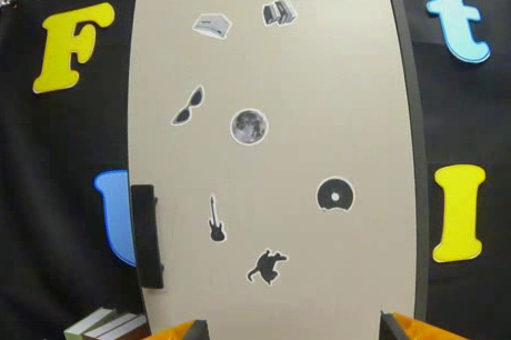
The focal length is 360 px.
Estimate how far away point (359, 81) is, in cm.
41.8
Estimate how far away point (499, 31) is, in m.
0.975
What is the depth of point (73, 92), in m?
0.908
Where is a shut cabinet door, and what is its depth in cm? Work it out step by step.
Location: (271, 197)
Endpoints: (155, 204), (416, 185)
Apparent span = √((416 − 155)² + (204 − 185)²) = 262 px
True span ≈ 32.7 cm
Distance = focal length × true span ÷ apparent span = 360 × 32.7 ÷ 262 = 44.9 cm
